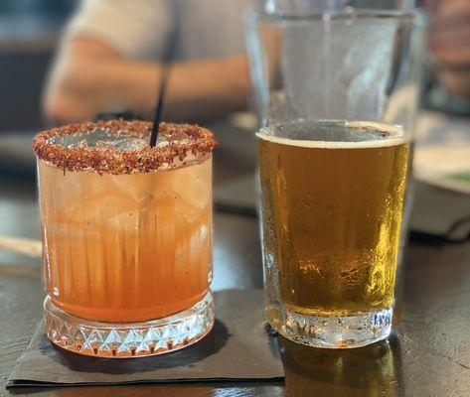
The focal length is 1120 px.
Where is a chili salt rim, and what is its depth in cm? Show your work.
Position in the image: (118, 156)
Edges: (35, 150), (214, 146)
Apparent span = sqrt((214 - 35)**2 + (150 - 146)**2) = 179 px
True span ~ 8.4 cm
Depth = focal length * true span / apparent span = 1120 * 8.4 / 179 = 52.6 cm
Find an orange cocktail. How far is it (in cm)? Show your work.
Position in the image: (127, 234)
Edges: (119, 121), (133, 353)
Apparent span = sqrt((133 - 119)**2 + (353 - 121)**2) = 232 px
True span ~ 11.3 cm
Depth = focal length * true span / apparent span = 1120 * 11.3 / 232 = 54.6 cm
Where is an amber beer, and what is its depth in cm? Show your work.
Position in the image: (331, 217)
Edges: (325, 323), (341, 122)
Apparent span = sqrt((341 - 325)**2 + (323 - 122)**2) = 202 px
True span ~ 9.9 cm
Depth = focal length * true span / apparent span = 1120 * 9.9 / 202 = 54.9 cm
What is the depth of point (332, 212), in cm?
54.7
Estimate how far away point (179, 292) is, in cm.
55.2
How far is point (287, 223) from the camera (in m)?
0.56
